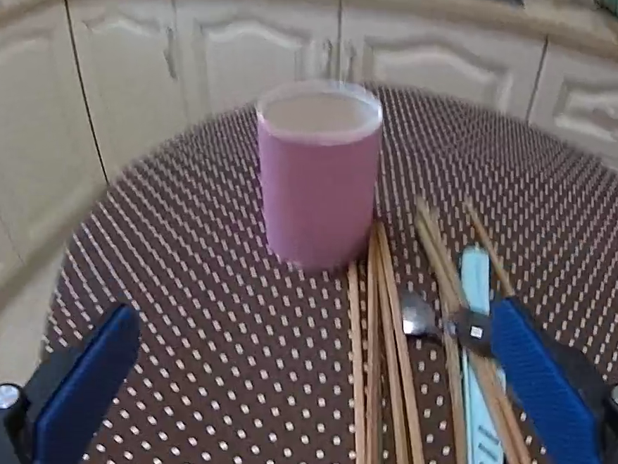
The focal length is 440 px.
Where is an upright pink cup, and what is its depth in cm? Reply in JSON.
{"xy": [319, 184], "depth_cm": 27.0}
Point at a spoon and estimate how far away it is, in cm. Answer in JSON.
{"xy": [419, 318], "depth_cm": 26.7}
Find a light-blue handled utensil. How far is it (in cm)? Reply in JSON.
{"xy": [480, 441], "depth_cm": 19.3}
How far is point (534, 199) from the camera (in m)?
0.38
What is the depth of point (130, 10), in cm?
97.5
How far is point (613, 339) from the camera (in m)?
0.25
